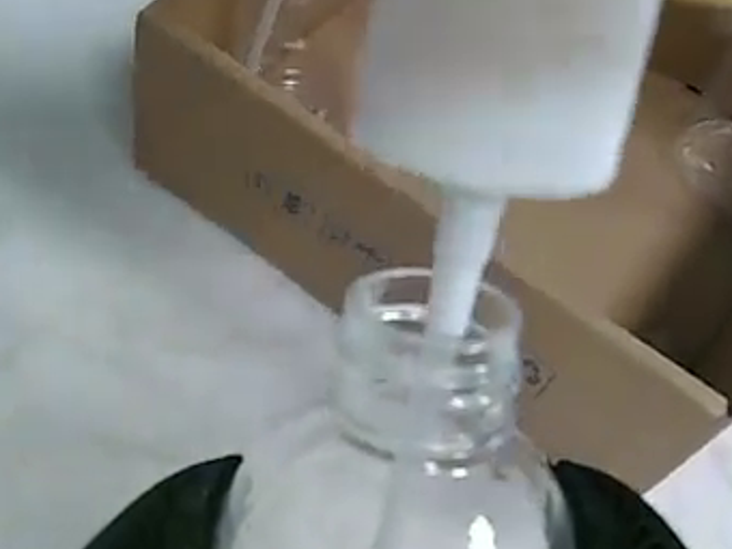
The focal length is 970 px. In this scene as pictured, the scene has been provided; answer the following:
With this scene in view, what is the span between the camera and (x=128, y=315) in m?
0.235

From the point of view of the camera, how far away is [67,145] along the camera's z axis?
0.851ft

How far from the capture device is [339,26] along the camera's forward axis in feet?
0.978

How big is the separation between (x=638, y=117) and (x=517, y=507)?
8.35 inches

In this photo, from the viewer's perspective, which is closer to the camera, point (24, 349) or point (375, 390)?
point (375, 390)

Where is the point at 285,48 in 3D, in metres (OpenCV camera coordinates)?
(-0.023, -0.064, 0.283)

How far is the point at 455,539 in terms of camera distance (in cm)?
12.0

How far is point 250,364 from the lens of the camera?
234 millimetres

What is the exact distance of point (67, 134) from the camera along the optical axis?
26.1 cm

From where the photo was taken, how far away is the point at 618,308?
0.264 meters

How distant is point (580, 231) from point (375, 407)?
0.167m

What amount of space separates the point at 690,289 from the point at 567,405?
0.078 metres

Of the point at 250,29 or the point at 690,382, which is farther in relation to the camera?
the point at 250,29

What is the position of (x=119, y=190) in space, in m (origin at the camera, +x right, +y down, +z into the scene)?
(-0.063, -0.021, 0.255)

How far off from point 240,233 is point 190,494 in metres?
0.140

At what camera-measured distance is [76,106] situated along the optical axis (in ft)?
0.876

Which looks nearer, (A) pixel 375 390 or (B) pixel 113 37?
(A) pixel 375 390
